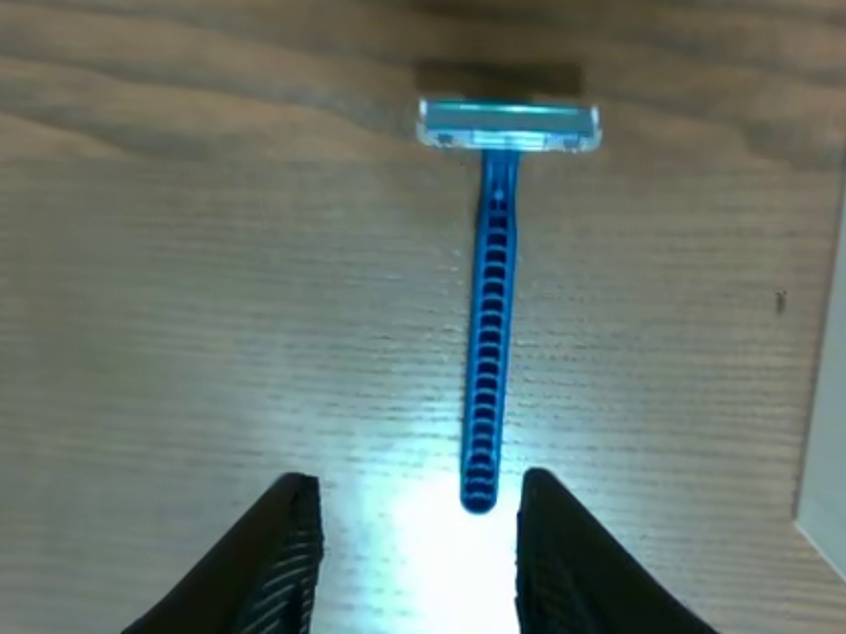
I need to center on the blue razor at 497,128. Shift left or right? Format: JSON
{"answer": "right"}
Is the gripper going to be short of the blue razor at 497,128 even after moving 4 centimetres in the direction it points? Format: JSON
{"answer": true}
